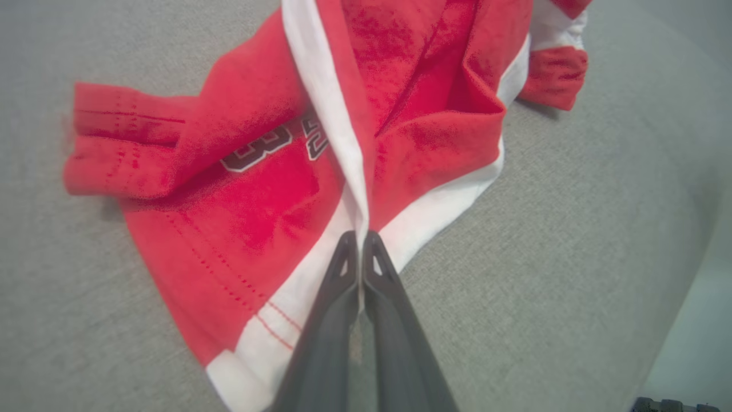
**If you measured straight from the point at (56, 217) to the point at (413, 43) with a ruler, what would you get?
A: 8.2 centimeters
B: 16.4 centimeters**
B

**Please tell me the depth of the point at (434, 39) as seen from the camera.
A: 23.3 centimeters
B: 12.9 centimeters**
B

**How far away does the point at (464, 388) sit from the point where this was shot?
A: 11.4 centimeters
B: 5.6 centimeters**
A

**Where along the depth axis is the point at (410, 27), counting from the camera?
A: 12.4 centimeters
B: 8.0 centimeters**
A

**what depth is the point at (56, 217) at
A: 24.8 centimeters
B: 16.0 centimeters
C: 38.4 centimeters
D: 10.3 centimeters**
D

